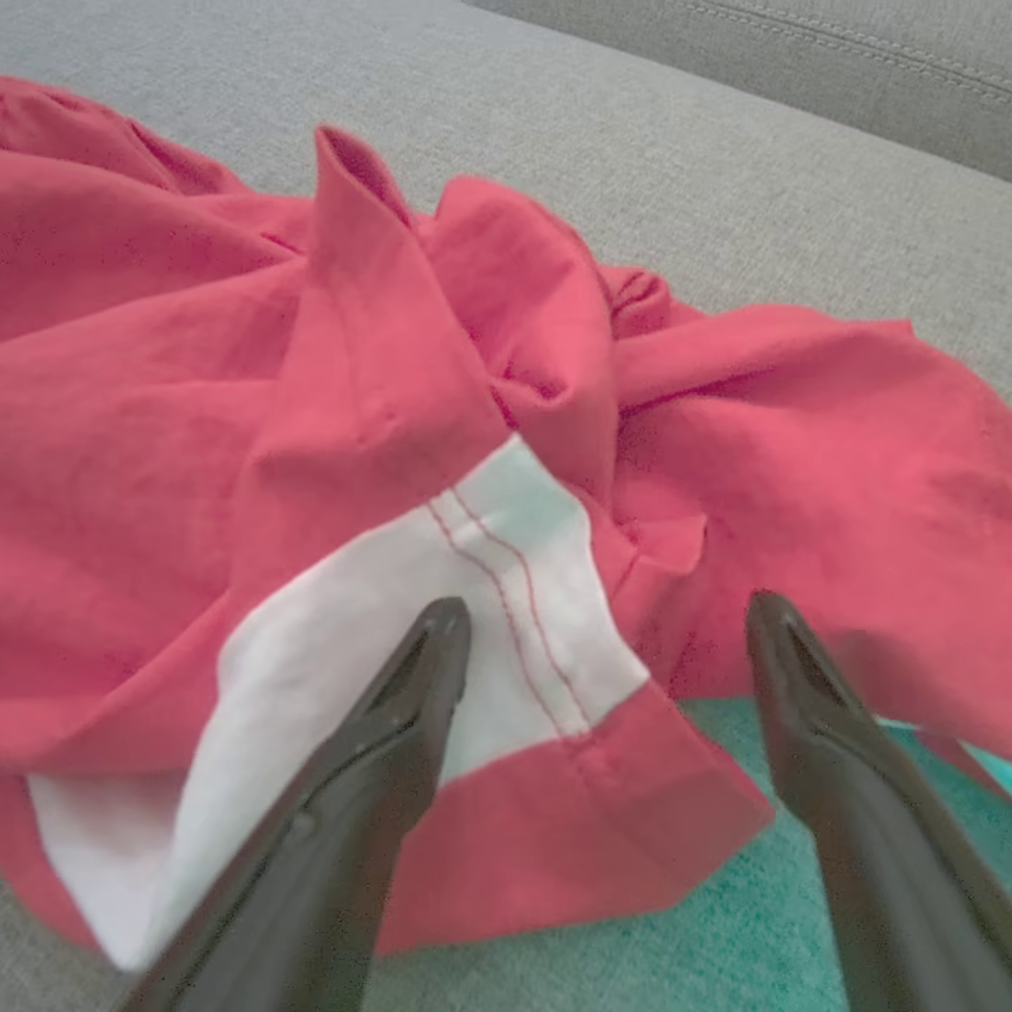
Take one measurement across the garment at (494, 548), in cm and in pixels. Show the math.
Physical size ≈ 12.8 cm
Edge pixels: (470, 178), (520, 929)
Apparent size = √((520 − 470)² + (929 − 178)²) = 753 px
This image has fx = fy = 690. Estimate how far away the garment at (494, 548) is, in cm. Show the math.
Distance = focal length × physical size / apparent size = 690 × 12.8 / 753 = 11.7 cm
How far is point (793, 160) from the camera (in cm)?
23.7
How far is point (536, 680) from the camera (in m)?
0.099
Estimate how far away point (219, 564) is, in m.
0.113
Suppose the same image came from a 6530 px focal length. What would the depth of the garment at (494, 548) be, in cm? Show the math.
Distance = focal length × physical size / apparent size = 6530 × 12.8 / 753 = 111.0 cm
